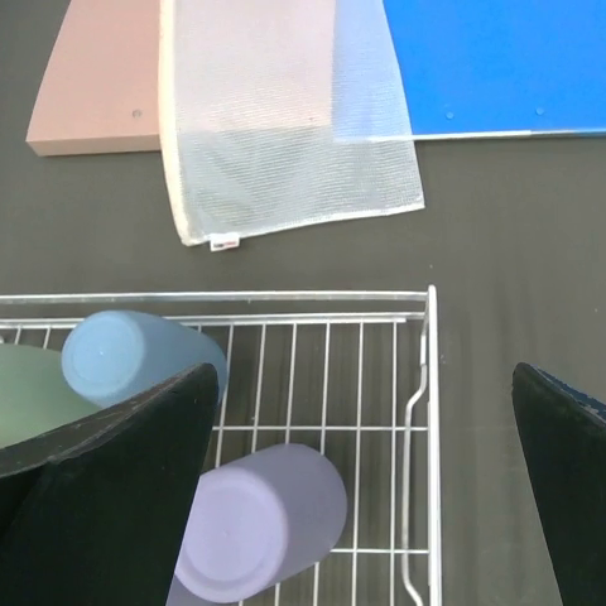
**Question:** What's nearer the fingertips, the green cup near (24, 398) or the light blue cup near (119, 354)?
**Answer:** The light blue cup

**Question:** How far must I push the gripper forward so the fingertips line up with the dish rack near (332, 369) in cm?
**Answer:** Roughly 15 cm

**Question:** My fingers vs the dish rack: how far apart, left to right in cm?
**Answer:** 3 cm to the left

